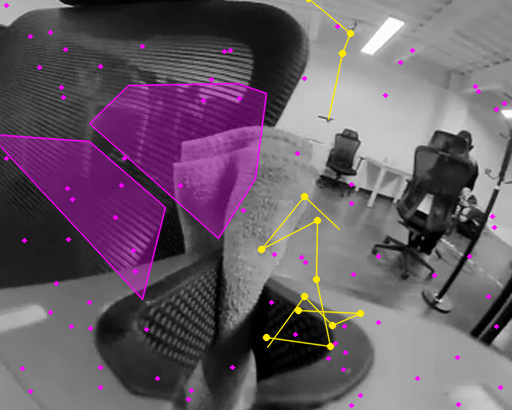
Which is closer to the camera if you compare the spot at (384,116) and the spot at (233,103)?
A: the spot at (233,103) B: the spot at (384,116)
A

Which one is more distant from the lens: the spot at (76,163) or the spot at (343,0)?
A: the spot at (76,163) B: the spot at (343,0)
B

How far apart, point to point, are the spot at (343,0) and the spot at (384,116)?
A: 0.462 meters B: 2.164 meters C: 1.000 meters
B

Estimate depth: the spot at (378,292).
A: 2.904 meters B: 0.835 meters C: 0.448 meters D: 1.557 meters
D

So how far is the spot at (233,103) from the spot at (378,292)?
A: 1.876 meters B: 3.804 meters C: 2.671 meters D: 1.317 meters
A

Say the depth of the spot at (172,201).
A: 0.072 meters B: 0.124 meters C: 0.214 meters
B

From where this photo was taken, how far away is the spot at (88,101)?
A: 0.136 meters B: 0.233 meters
A

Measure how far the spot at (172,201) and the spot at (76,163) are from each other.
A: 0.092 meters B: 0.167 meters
A

